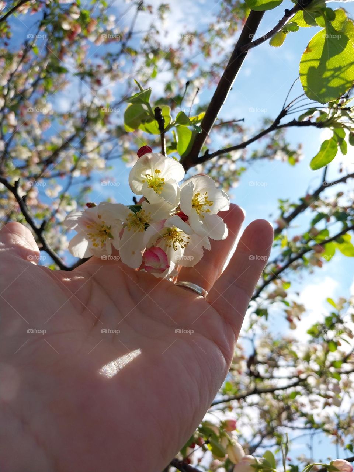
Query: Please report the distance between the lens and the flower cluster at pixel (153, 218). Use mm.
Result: From the viewpoint of this photo, the flower cluster at pixel (153, 218) is 212 mm away.
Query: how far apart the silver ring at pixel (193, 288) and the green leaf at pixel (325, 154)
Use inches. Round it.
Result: The silver ring at pixel (193, 288) and the green leaf at pixel (325, 154) sit about 4 in from each other.
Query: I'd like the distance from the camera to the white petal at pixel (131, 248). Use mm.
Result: In this image, the depth of the white petal at pixel (131, 248) is roughly 223 mm.
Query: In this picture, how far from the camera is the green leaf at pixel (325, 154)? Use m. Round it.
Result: The depth of the green leaf at pixel (325, 154) is 0.23 m.
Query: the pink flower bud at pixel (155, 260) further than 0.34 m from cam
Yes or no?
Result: no
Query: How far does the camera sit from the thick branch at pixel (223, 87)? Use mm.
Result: The thick branch at pixel (223, 87) appears at a camera distance of 225 mm.
